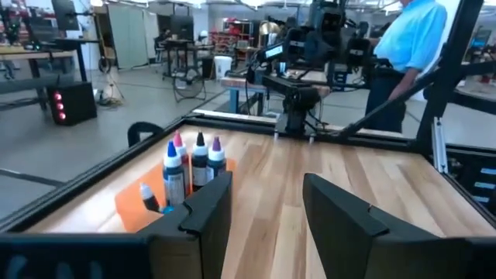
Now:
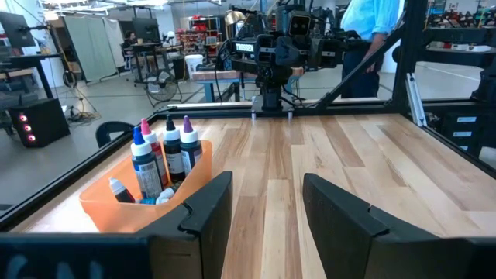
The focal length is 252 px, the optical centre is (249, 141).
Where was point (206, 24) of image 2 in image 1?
[240, 27]
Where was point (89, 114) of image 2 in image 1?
[116, 100]
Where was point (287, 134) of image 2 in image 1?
[307, 159]
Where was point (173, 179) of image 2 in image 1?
[194, 189]
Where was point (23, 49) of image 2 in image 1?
[67, 31]
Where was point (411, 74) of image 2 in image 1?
[438, 118]
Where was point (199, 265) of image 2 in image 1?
on the gripper
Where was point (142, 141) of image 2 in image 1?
[175, 153]
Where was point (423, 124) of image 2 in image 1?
[444, 170]
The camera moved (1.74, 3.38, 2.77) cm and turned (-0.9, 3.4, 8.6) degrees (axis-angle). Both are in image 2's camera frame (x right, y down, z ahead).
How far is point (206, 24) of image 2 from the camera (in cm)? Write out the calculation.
In image 1: (240, 27)
Lens distortion: small
Without the rotation = (240, 27) rotated by (0.9, -3.4, -8.6) degrees = (207, 25)
Disparity in x = 207 - 206 = 1 px, too small to triangulate
Depth: about 432.1 cm
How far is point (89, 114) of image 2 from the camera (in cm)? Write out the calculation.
In image 1: (116, 100)
Lens distortion: small
Without the rotation = (116, 100) rotated by (0.9, -3.4, -8.6) degrees = (91, 117)
Disparity in y = 117 - 114 = 3 px, too small to triangulate
Depth: about 347.5 cm
